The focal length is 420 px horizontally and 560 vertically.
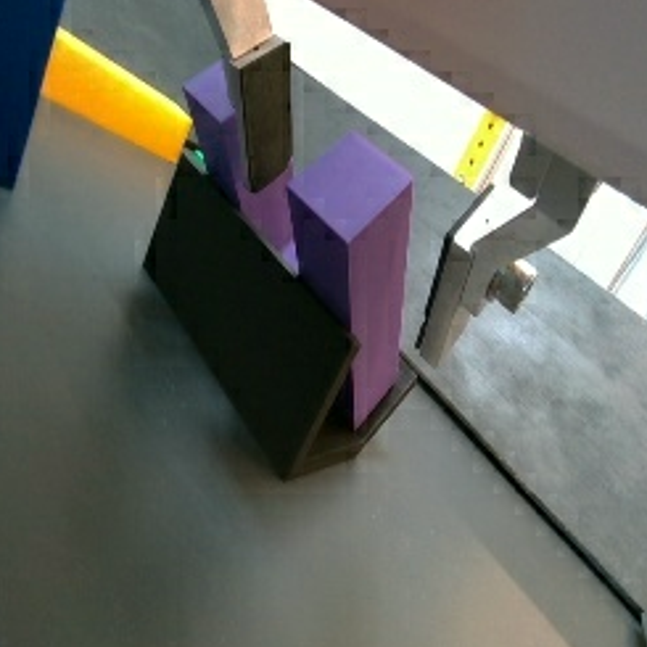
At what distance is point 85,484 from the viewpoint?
10.4cm

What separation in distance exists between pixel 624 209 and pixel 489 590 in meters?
0.682

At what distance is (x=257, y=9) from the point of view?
0.439 ft

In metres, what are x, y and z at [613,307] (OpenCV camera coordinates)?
(0.278, -0.011, 0.397)

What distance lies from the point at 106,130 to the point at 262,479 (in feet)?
1.016

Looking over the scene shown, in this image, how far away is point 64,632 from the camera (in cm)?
7.9

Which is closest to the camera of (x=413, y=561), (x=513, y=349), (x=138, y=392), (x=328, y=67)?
(x=138, y=392)

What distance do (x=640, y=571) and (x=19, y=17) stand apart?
426 mm

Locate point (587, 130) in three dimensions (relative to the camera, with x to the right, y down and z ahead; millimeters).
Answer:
(39, -22, 62)

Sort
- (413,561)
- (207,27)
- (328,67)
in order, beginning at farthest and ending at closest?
(328,67)
(207,27)
(413,561)

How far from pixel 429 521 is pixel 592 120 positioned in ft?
0.555

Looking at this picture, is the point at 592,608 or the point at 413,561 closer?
the point at 413,561

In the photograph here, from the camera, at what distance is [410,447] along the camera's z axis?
25.5 cm

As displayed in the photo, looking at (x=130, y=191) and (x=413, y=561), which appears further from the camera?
(x=130, y=191)

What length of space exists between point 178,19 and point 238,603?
538mm

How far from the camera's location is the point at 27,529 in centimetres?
8.8

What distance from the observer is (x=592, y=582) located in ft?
0.909

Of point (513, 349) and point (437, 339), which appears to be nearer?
point (437, 339)

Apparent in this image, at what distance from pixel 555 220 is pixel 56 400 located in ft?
0.439

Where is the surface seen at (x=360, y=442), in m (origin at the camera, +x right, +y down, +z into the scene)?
(0.018, 0.043, 0.198)

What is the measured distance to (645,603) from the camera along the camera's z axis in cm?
28.0

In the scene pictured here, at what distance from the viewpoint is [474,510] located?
24.3 cm

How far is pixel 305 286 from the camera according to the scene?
0.157m
